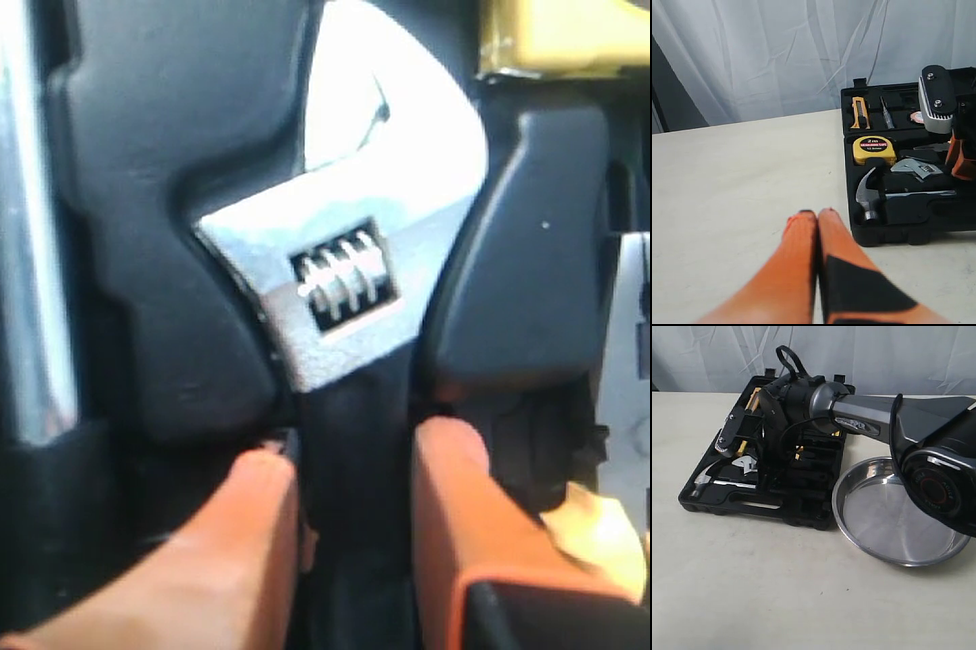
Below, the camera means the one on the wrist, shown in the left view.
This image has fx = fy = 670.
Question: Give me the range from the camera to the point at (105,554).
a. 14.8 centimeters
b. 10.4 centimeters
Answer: b

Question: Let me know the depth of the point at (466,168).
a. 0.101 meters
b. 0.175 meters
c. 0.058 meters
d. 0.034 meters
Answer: a

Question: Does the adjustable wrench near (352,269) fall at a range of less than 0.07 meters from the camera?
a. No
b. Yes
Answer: a

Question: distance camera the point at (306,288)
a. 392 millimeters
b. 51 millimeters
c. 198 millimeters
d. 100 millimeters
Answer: d

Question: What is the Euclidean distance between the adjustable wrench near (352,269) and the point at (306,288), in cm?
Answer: 0.8 centimeters

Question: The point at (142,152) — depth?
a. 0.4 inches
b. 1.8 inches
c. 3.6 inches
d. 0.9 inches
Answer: c

